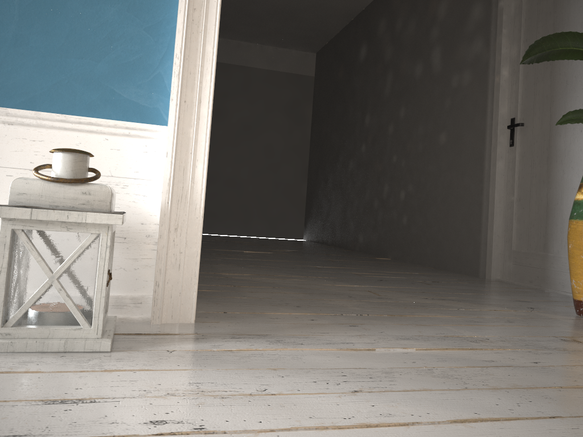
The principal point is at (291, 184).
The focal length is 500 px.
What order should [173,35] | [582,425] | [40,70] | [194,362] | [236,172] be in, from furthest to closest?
1. [236,172]
2. [173,35]
3. [40,70]
4. [194,362]
5. [582,425]

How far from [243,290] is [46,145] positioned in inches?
43.8

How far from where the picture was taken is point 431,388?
1083 millimetres

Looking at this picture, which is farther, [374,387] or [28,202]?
[28,202]

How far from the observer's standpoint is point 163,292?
1499 millimetres

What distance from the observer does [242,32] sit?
24.3 ft

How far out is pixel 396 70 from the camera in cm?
527

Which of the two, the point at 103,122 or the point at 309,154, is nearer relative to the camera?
the point at 103,122

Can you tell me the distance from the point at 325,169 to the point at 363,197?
1440 millimetres

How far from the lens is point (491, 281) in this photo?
3503 mm

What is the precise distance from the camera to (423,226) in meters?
4.48

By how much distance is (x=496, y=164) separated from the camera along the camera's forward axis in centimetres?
367

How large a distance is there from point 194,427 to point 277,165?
7105mm

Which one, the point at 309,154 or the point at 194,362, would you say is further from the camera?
the point at 309,154

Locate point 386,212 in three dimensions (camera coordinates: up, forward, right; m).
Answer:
(-0.29, 5.21, 0.98)

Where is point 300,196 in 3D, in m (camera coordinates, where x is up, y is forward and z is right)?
(-0.20, 7.95, 0.14)

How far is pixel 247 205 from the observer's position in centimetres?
771

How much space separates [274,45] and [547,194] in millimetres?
5479

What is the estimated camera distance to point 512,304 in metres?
2.45

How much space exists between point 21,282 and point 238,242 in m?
4.90

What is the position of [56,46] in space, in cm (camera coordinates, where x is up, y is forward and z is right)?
(41, 150, -70)

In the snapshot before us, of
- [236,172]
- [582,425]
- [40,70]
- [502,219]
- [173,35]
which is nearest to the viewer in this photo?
[582,425]

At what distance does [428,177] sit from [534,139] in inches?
45.3
